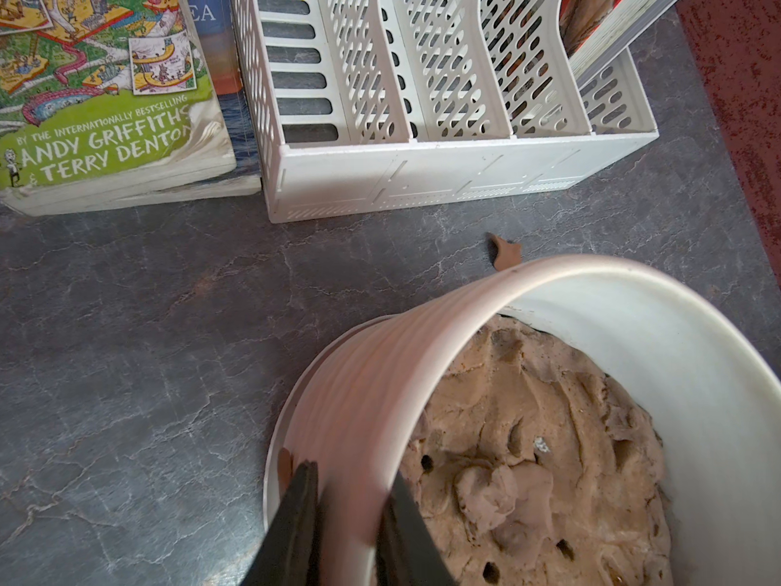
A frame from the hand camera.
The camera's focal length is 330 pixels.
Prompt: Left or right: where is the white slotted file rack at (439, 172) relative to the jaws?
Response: From what I can see, right.

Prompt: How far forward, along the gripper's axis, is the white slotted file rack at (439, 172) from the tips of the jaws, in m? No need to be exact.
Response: 0.19 meters forward.

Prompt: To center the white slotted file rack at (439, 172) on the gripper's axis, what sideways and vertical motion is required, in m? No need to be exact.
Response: Move 0.07 meters right and 0.05 meters up.

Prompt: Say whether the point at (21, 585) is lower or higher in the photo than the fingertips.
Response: The point at (21, 585) is lower in the photo.

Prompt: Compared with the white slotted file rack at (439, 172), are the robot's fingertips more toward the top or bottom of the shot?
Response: The robot's fingertips are closer to the bottom edge than the white slotted file rack at (439, 172).

